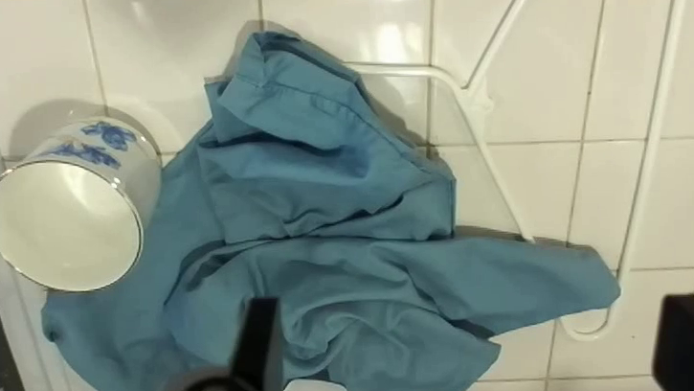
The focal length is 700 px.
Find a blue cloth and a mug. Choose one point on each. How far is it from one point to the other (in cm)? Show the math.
Blue cloth: at (304, 213), depth ≈ 50.8 cm
Mug: at (62, 213), depth ≈ 41.3 cm
Difference in the image plane ≈ 13.7 cm
Depth difference = 50.8 − 41.3 = 9.5 cm
Total distance = √(difference in the image plane² + depth difference²) = √(13.7² + 9.5²) = 16.7 cm
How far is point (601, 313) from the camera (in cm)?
57.9
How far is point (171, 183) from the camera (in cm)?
50.4
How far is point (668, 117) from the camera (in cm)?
49.3
